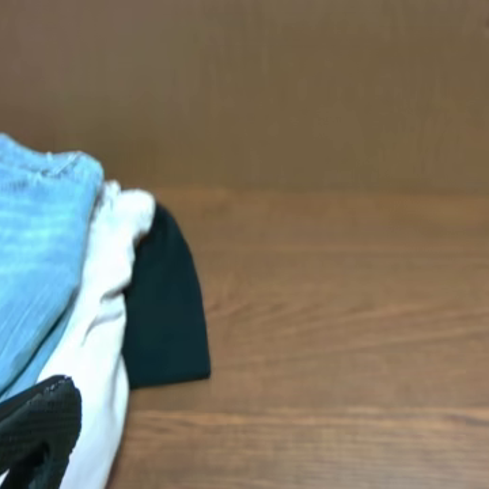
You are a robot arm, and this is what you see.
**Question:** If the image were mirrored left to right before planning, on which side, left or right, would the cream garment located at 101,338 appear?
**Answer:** right

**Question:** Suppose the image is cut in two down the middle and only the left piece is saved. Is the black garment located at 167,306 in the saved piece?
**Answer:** yes

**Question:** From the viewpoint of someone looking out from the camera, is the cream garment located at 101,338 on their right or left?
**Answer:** left

